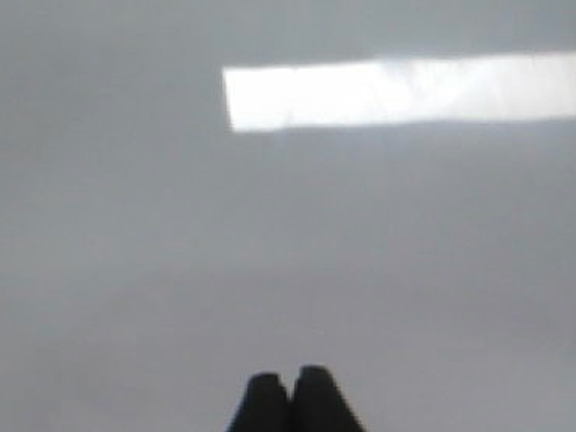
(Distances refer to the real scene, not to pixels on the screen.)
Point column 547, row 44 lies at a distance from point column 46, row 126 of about 15.9 cm.
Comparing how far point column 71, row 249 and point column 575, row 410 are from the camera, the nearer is point column 575, row 410.
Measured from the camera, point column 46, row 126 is 24.6 cm away.
